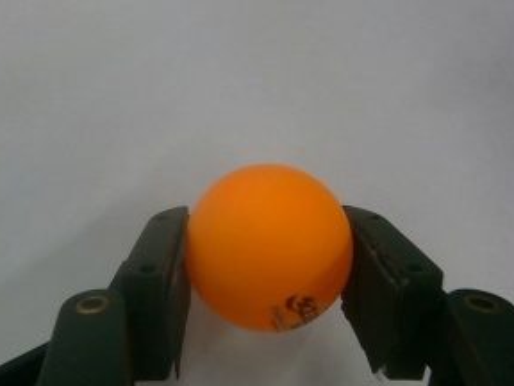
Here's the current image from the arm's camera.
Exceeds 1.4 cm in width: the orange ball seen at (270, 236)?
A) No
B) Yes
B
